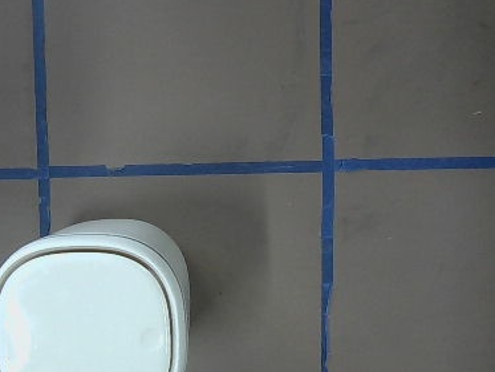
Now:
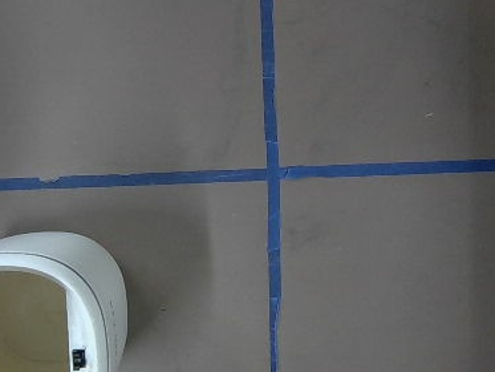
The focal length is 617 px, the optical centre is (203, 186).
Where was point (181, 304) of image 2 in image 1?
[237, 289]
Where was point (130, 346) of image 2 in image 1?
[191, 327]
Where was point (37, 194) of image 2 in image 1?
[104, 182]
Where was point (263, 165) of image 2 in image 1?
[318, 157]
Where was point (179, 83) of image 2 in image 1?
[241, 78]
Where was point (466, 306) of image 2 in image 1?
out of view
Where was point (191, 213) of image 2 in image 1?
[249, 202]
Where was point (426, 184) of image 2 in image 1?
[474, 178]
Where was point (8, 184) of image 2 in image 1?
[76, 171]
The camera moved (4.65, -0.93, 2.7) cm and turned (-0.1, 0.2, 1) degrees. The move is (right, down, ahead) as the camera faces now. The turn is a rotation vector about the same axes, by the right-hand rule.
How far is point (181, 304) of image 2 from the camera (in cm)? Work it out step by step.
In image 1: (237, 289)
Lens distortion: small
Corrected for the turn = (237, 289) rotated by (0.1, -0.2, -1) degrees = (237, 287)
Shift in x = 237 - 181 = 56 px
Pixels from centre = 237 - 203 = 34 px
Depth = (focal length * move right - pixels from centre * move ahead) / shift = (617 * 4.65 - 34 * 2.7) / 56 = (2869.05 - 91.8) / 56 = 2777.25 / 56 = 49.6 cm
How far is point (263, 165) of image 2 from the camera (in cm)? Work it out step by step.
In image 1: (318, 157)
Lens distortion: small
Corrected for the turn = (318, 157) rotated by (0.1, -0.2, -1) degrees = (315, 154)
Shift in x = 315 - 263 = 52 px
Pixels from centre = 315 - 203 = 112 px
Depth = (focal length * move right - pixels from centre * move ahead) / shift = (617 * 4.65 - 112 * 2.7) / 52 = (2869.05 - 302.4) / 52 = 2566.65 / 52 = 49.4 cm
